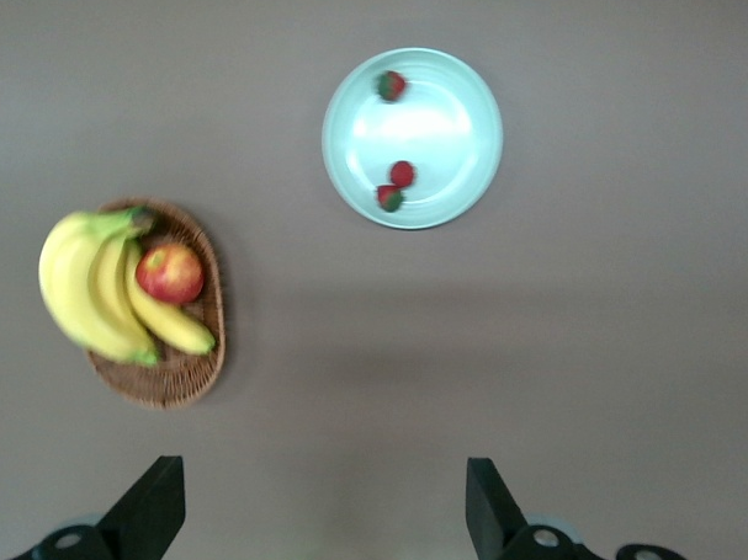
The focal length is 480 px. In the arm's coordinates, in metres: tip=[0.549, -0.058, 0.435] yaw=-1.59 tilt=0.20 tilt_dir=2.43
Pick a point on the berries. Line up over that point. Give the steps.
Berries: at (388, 197)
Going straight down, the gripper lands at: (395, 251)
Offset right in the image ≈ -0.007 m
Offset up in the image ≈ 0.067 m
Image right, in the arm's axes = (cos(yaw), sin(yaw)) = (cos(-1.59), sin(-1.59)) = (-0.019, -1.000)
Image up, in the arm's axes = (-sin(yaw), cos(yaw)) = (1.000, -0.019)
Move = offset right × image right + offset up × image up = -0.007 × (-0.019, -1.000) + 0.067 × (1.000, -0.019) = (0.067, 0.006) m
New position = tip + move = (0.549, -0.058) + (0.067, 0.006) = (0.616, -0.052) m
Distance to move = √(0.067² + 0.006²) = 0.067 m
Lined up already (within 0.02 m)? 0.067 ≥ 0.02, so no
